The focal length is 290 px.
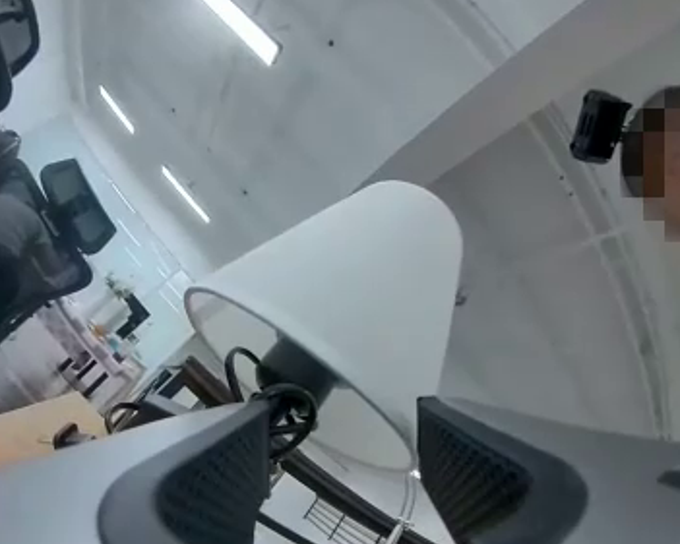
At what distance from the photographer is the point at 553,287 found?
265.4 cm

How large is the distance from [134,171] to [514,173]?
6.456 m

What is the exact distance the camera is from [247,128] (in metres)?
3.738

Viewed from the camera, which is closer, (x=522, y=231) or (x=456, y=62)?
(x=456, y=62)

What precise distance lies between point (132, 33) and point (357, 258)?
6.292 meters

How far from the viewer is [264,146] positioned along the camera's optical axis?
3.781 metres

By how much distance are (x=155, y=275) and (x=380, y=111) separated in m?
4.549

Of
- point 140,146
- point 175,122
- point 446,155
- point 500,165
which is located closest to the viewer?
point 446,155

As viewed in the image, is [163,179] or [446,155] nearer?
[446,155]

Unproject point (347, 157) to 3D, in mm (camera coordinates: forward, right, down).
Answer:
(3207, 92, -1310)

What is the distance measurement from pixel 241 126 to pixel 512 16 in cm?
351.8

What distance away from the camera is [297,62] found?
8.939ft

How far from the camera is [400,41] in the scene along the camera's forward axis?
6.823 ft

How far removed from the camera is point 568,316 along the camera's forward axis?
2.727 metres

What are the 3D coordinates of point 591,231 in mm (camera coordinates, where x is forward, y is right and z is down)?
(1975, 2074, -319)

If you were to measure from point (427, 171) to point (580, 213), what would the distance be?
169.9cm

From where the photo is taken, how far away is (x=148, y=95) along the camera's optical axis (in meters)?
4.348

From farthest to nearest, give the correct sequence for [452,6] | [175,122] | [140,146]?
[140,146] → [175,122] → [452,6]

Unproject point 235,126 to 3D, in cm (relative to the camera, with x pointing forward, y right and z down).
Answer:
(384.4, -152.1, -211.5)

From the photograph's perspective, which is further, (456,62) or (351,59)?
(351,59)

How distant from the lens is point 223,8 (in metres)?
1.853

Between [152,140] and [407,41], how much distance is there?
17.456 ft

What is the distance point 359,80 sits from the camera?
8.315 feet
